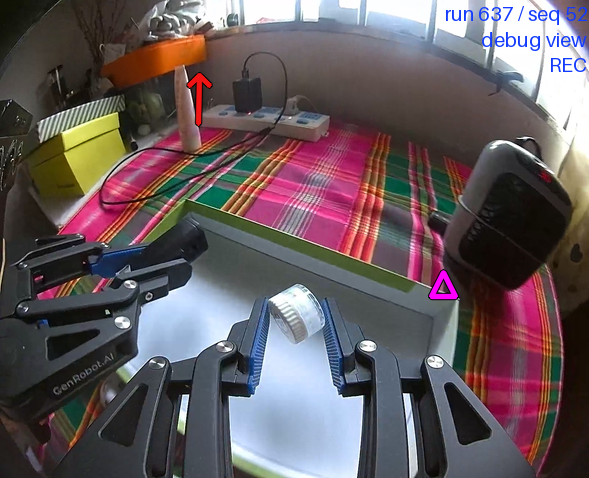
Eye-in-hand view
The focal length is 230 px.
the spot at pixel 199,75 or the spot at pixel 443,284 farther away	the spot at pixel 199,75
